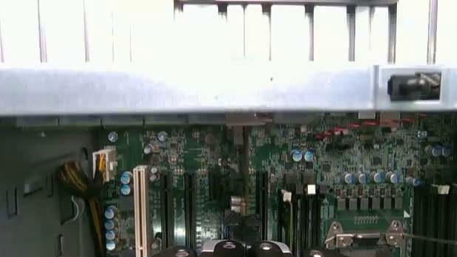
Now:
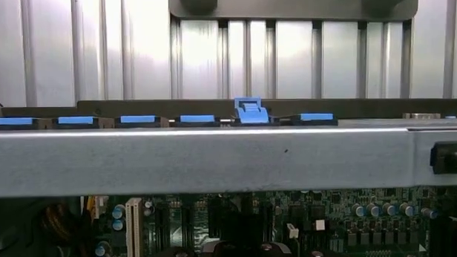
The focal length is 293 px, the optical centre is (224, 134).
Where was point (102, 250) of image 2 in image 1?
[111, 213]
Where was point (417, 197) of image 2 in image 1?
[401, 167]
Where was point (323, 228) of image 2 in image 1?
[314, 192]
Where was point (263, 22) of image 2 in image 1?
[259, 6]
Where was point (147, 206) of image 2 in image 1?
[152, 171]
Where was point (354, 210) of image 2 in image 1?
[343, 178]
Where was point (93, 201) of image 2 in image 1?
[104, 164]
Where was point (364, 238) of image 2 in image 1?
[352, 204]
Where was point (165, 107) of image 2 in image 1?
hidden
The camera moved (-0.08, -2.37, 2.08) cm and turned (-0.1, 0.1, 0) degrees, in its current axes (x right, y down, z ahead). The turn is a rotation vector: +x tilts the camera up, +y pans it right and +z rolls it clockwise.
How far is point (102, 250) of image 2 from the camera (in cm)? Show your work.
Same point in image 1: (111, 213)
Lens distortion: small
Without the rotation = (111, 213) rotated by (0.1, -0.1, 0) degrees = (110, 213)
Shift in y = 213 - 250 = -37 px
Pixels from centre = 213 - 134 = 79 px
Depth = (focal length * move down - pixels from centre * move ahead) / shift = (293 * (-2.37) - 79 * 2.08) / (-37) = (-694.41 - 164.32) / (-37) = -858.73 / (-37) = 23.2 cm
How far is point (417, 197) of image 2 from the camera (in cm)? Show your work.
Same point in image 1: (401, 167)
Lens distortion: small
Without the rotation = (401, 167) rotated by (0.1, -0.1, 0) degrees = (400, 166)
Shift in y = 166 - 197 = -31 px
Pixels from centre = 166 - 134 = 32 px
Depth = (focal length * move down - pixels from centre * move ahead) / shift = (293 * (-2.37) - 32 * 2.08) / (-31) = (-694.41 - 66.56) / (-31) = -760.97 / (-31) = 24.5 cm
